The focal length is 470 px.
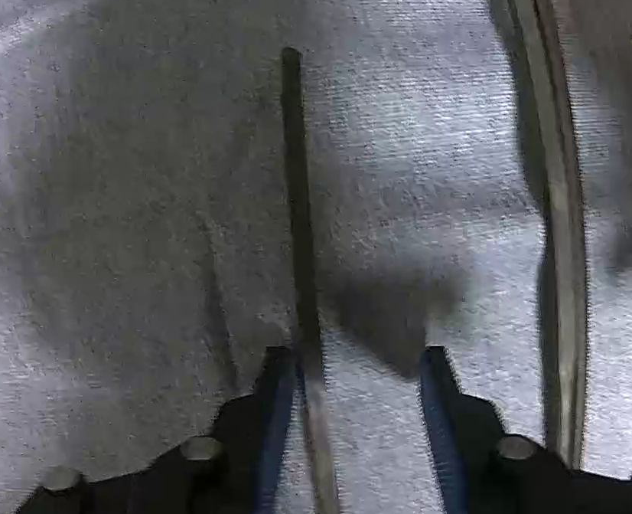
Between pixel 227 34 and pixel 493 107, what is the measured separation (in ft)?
0.252

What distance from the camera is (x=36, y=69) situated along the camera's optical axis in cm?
11.2

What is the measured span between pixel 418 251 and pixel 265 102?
0.183 feet

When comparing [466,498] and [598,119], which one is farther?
[598,119]

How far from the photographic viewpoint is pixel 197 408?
119 millimetres

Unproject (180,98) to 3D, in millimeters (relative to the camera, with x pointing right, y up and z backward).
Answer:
(-36, 41, -115)

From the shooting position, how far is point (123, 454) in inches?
4.67

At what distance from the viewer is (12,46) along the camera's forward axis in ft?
0.363

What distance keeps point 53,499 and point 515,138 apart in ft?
0.460

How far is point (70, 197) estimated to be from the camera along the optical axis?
11.4 cm

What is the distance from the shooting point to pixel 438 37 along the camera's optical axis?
11.9 centimetres

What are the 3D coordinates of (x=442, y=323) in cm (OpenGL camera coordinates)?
(3.4, -1.8, -12.3)

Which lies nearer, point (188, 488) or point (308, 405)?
point (188, 488)

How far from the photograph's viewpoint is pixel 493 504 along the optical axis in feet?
0.221

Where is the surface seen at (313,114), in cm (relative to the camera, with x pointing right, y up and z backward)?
(-0.1, 3.7, -11.8)

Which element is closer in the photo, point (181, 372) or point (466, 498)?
point (466, 498)

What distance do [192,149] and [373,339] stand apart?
68 mm

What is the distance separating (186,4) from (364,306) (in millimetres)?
97

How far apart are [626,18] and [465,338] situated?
126mm

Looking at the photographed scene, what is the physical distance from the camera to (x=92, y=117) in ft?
0.374

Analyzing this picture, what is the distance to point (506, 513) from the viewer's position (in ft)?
0.212
